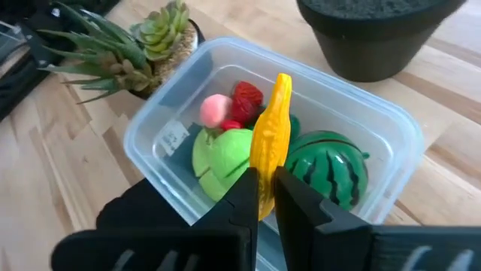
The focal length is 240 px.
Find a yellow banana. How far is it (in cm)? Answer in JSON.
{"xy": [269, 145], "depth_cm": 10.6}
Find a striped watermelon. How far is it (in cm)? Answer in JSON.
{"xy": [325, 162], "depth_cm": 15.6}
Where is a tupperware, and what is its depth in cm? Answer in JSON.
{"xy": [333, 106], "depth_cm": 16.7}
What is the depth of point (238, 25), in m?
0.317
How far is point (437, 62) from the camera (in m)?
0.216
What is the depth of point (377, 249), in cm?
3.6
